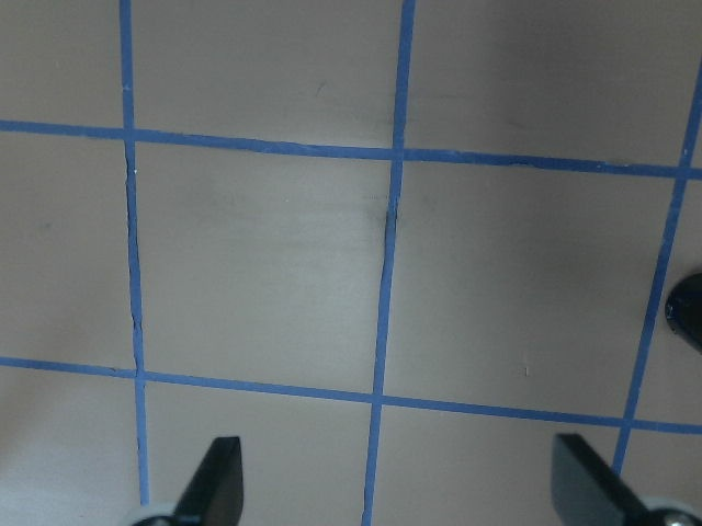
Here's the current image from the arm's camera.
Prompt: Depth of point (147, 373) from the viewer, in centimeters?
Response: 51.3 centimeters

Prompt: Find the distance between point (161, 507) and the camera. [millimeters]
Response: 552 millimeters

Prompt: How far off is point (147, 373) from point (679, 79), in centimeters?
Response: 55.0 centimeters

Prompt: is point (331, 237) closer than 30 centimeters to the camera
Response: no

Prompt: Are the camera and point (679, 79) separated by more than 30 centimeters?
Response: yes

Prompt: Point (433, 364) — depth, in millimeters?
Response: 486 millimeters

